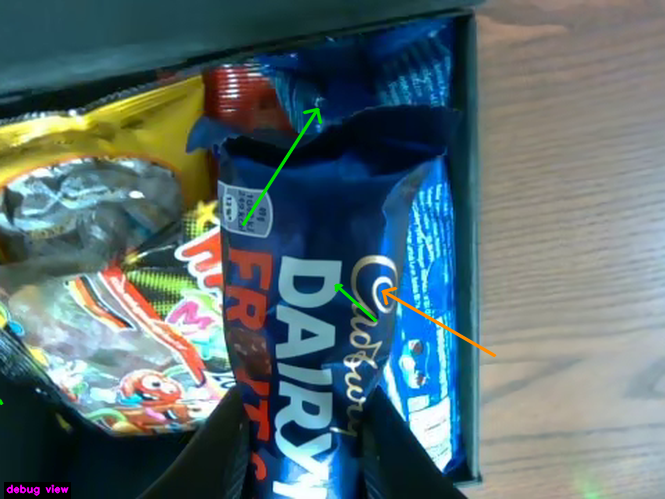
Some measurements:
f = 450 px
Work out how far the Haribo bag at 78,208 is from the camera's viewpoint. About 0.165 m
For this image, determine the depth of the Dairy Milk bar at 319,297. About 0.069 m
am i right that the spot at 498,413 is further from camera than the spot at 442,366 Yes
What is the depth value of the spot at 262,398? About 0.075 m
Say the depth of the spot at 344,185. About 0.066 m
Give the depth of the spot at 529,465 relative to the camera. About 0.312 m
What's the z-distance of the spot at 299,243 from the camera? About 0.067 m
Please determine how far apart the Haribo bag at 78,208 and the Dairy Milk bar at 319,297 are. About 0.137 m
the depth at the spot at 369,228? About 0.067 m
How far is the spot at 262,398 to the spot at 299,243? About 0.028 m
